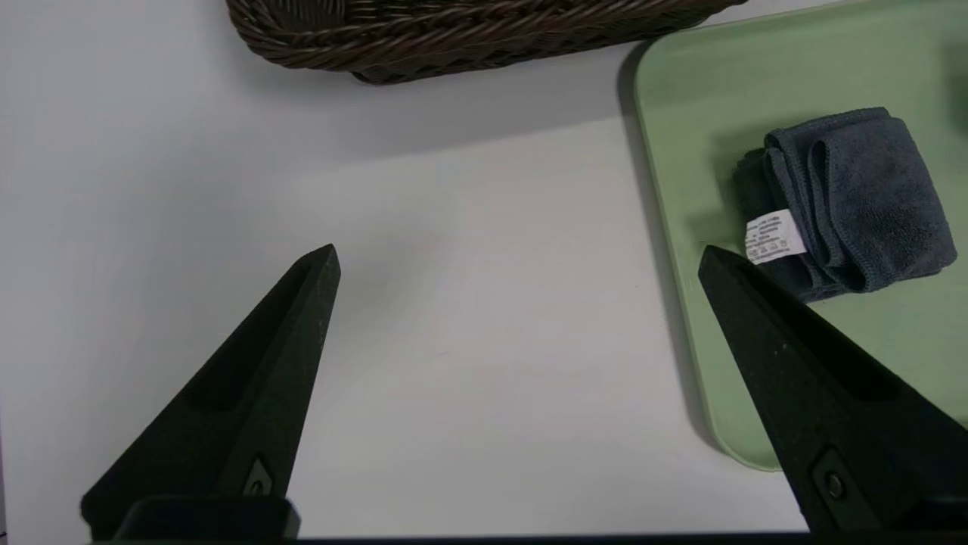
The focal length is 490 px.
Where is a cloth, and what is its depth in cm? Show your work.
Pixel: (851, 200)
Opposite edges: (745, 231), (932, 181)
Size in the image = √((932 − 745)² + (231 − 181)²) = 194 px
True size ≈ 10.1 cm
Depth = focal length × true size / size in the image = 490 × 10.1 / 194 = 25.5 cm
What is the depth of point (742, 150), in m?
0.304
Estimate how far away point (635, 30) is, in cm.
29.5
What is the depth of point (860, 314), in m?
0.290
